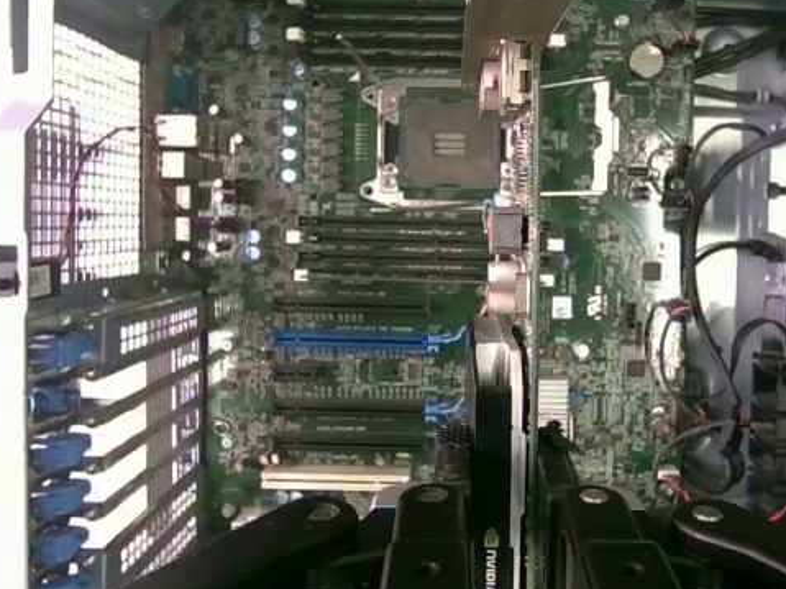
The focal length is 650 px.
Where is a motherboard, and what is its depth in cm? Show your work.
Position in the image: (366, 212)
Endpoints: (195, 257), (677, 249)
Apparent size = sqrt((677 - 195)**2 + (257 - 249)**2) = 482 px
Actual size ~ 28.5 cm
Distance = focal length * actual size / apparent size = 650 * 28.5 / 482 = 38.4 cm
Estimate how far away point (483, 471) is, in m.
0.13
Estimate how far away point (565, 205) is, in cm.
38.0
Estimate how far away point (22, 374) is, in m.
0.23
